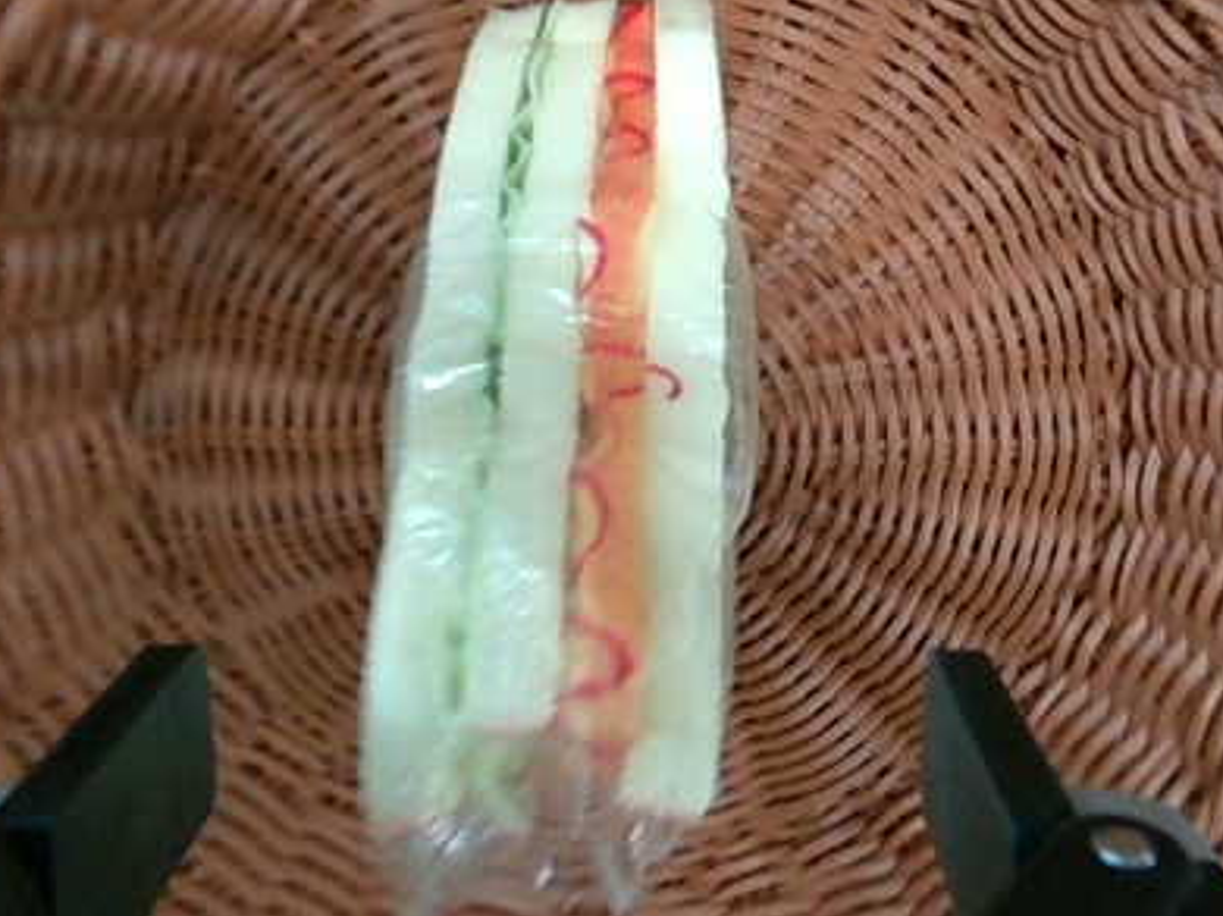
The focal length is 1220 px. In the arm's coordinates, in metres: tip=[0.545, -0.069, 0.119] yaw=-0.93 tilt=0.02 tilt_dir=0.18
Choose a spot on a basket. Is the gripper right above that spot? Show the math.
Basket: at (1086, 421)
Where the gripper would land: (577, 669)
Error right in the image ~ 0.108 m
Error up in the image ~ 0.002 m
Image right, in the arm's axes = (cos(yaw), sin(yaw)) = (cos(-0.93), sin(-0.93)) = (0.598, -0.802)
Image up, in the arm's axes = (-sin(yaw), cos(yaw)) = (0.802, 0.598)
Move = error right * image right + error up * image up = 0.108 * (0.598, -0.802) + 0.002 * (0.802, 0.598) = (0.066, -0.085) m
Goal = tip + move = (0.545, -0.069) + (0.066, -0.085) = (0.611, -0.154) m
Length of the move = sqrt(0.066**2 + (-0.085)**2) = 0.108 m
Lined up (within 0.02 m)? 0.108 >= 0.02, so no
